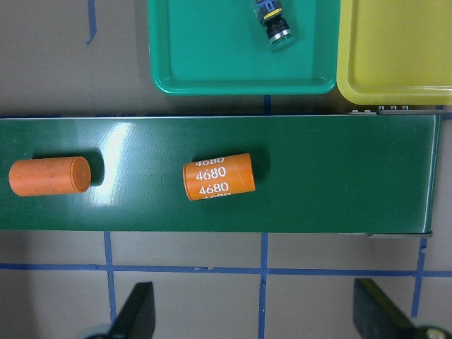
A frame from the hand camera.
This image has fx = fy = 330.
the orange cylinder @ (227, 176) depth (from camera): 38.1 centimetres
length estimate for the orange cylinder @ (227, 176): 8.0 centimetres
the orange cylinder @ (227, 176) grip opening: 4.5 centimetres
